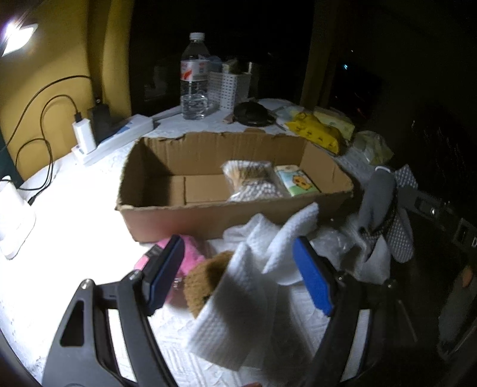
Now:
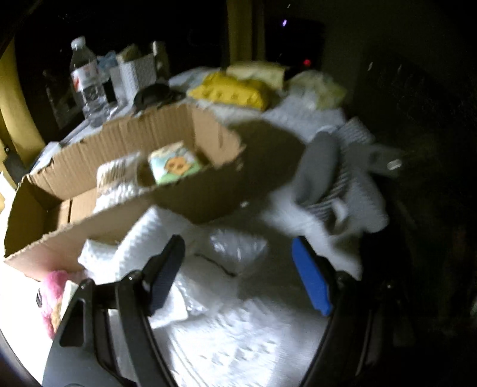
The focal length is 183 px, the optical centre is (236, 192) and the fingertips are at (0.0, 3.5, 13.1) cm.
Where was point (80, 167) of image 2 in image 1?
[209, 153]
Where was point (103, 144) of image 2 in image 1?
[238, 144]
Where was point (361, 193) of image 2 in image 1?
[400, 230]
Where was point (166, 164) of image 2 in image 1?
[293, 179]
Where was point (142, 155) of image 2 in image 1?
[270, 165]
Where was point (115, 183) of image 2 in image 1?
[259, 180]
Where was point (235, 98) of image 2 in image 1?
[320, 140]
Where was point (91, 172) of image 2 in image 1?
[217, 161]
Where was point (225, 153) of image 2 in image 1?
[333, 184]
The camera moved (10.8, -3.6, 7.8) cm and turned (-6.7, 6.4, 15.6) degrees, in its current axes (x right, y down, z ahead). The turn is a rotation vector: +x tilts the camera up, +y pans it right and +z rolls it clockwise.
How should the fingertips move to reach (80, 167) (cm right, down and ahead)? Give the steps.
Match in image 1: (209, 153)
Lens distortion: too large to triangulate
Estimated depth ≈ 16.2 cm
Right of the camera ≈ -19.1 cm
Down from the camera ≈ -3.0 cm
From the fingertips = (right, down, depth) − fingertips = (-19.1, -3.0, 16.2) − (0.0, 3.5, 13.1) = (-19.1, -6.5, 3.1) cm
Between the fingers? no
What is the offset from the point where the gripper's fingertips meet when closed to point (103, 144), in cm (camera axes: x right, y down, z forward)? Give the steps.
Match in image 1: (238, 144)
Lens distortion: too large to triangulate
Estimated depth ≈ 16.6 cm
Right of the camera ≈ -15.5 cm
Down from the camera ≈ -5.6 cm
From the fingertips = (right, down, depth) − fingertips = (-15.5, -5.6, 16.6) − (0.0, 3.5, 13.1) = (-15.5, -9.1, 3.5) cm
Between the fingers? no
